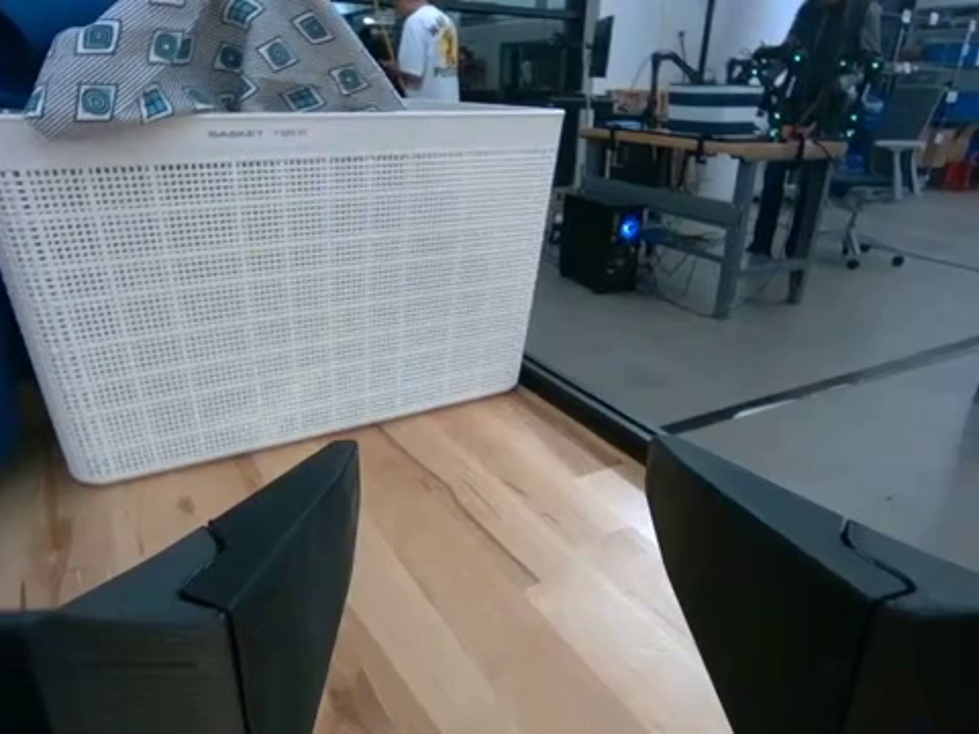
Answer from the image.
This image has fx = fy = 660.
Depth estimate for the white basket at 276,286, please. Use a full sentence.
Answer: From where the picture was taken, the white basket at 276,286 is about 40.1 centimeters away.
